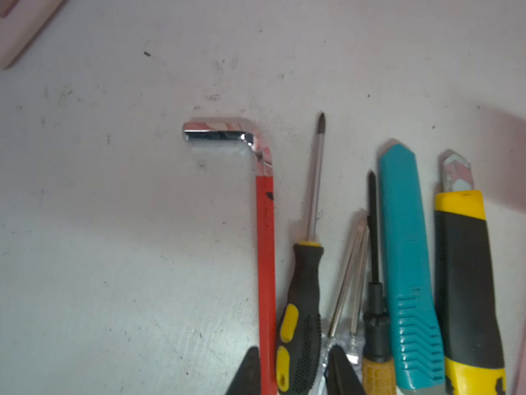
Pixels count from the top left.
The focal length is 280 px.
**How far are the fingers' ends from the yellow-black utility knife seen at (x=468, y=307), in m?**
approximately 0.139 m

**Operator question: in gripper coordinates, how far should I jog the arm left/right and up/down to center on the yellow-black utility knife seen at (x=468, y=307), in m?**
right 0.113 m, down 0.044 m

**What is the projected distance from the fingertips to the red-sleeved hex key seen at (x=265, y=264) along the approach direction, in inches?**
approximately 2.8 in

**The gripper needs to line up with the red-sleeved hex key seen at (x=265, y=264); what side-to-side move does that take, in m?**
left 0.014 m

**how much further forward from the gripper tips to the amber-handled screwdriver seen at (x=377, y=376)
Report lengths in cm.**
approximately 4.4 cm

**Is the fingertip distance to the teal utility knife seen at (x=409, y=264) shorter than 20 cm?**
yes

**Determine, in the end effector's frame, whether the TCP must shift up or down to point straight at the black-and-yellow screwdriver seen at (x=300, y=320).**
down

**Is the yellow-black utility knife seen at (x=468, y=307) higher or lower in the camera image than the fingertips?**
higher

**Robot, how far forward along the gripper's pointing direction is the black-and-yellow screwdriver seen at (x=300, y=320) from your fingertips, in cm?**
approximately 5.2 cm

